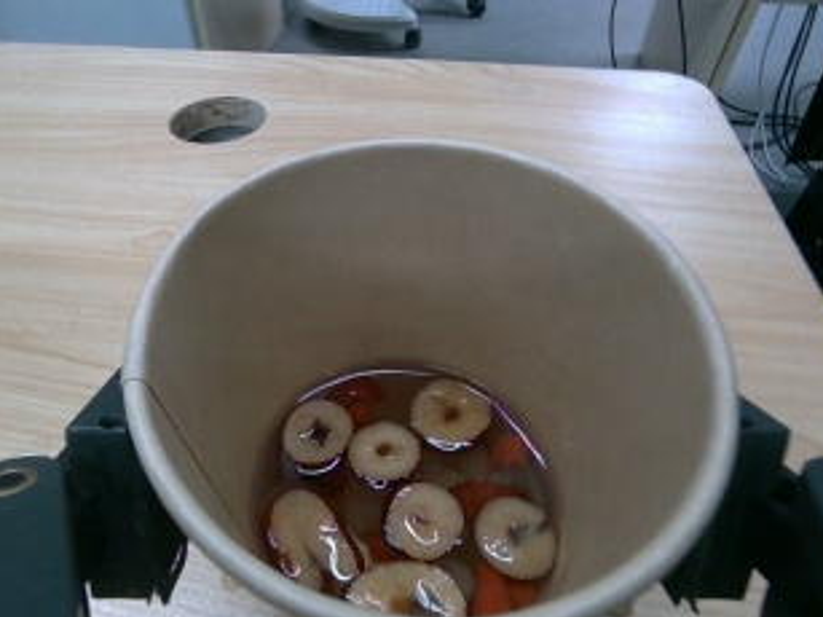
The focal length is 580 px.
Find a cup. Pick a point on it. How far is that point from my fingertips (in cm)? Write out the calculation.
Where the fingertips would meet: pixel (392, 356), depth ≈ 11.2 cm
Cup: pixel (414, 250), depth ≈ 11.5 cm
Ahead = object depth - fingertip depth = 11.5 - 11.2 = 0.3 cm
Right of the fingertips ≈ 0.4 cm
Down from the fingertips ≈ -2.0 cm
Total distance = sqrt(ahead^2 + right^2 + down^2) = sqrt(0.3^2 + 0.4^2 + (-2.0)^2) = 2.1 cm
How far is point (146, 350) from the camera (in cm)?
7.4
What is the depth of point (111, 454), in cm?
7.0
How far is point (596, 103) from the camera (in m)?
0.30
